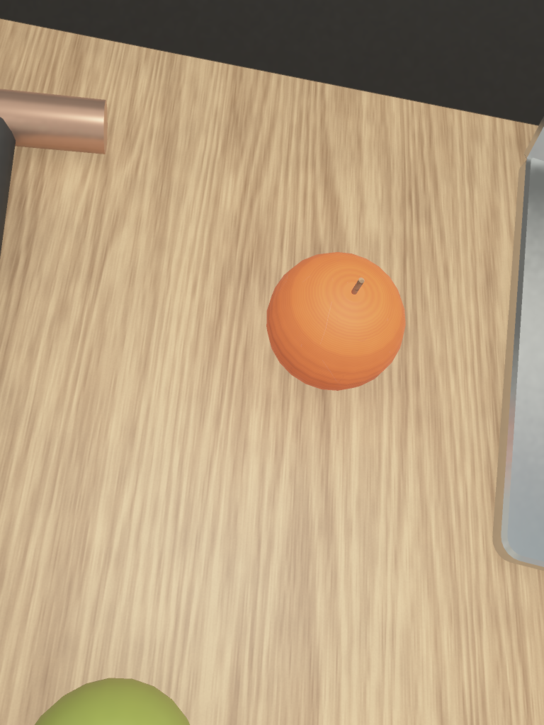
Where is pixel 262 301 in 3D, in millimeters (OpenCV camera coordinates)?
(-5, -31, 332)

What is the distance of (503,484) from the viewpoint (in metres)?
0.309

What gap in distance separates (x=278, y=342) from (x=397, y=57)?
1.786 feet

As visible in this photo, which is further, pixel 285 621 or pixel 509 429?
pixel 509 429

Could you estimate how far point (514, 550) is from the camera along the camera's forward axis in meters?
0.295

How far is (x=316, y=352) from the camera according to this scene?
0.276 meters

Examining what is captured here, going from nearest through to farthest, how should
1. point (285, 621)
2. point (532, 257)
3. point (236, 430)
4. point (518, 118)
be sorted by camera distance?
point (285, 621)
point (236, 430)
point (532, 257)
point (518, 118)

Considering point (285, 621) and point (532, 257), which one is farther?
point (532, 257)

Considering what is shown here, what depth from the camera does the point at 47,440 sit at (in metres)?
0.287

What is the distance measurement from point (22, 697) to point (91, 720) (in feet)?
0.192

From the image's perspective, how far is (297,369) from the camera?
288 millimetres

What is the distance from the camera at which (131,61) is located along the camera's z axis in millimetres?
374

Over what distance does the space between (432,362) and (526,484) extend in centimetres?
7.4

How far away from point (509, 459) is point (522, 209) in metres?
0.150

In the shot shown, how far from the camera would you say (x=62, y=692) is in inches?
9.95

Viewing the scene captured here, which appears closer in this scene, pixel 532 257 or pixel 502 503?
pixel 502 503

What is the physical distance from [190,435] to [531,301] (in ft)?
0.633

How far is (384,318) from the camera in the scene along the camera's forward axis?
0.911 ft

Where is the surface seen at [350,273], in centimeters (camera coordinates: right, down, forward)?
(3.4, -3.8, 28.0)

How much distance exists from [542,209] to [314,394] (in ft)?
0.582

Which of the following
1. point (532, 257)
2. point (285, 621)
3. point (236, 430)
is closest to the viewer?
point (285, 621)

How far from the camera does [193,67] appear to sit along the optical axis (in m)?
0.380

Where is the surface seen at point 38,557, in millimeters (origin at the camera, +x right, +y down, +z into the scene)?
(-96, 80, 269)
